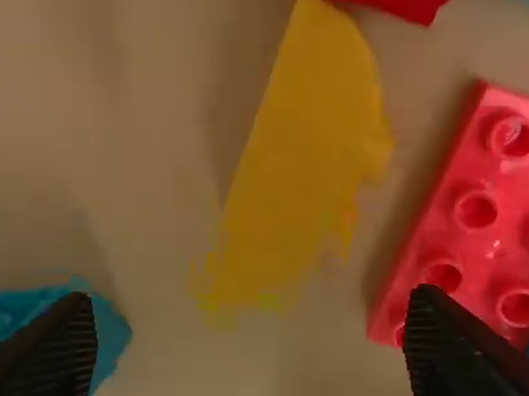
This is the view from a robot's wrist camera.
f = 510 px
Looking at this shot, are the fingertips on the left side of the yellow block at (320, 139)? Yes.
Based on this camera view, which vertical direction (up or down) moves the gripper toward the yellow block at (320, 139)? Up.
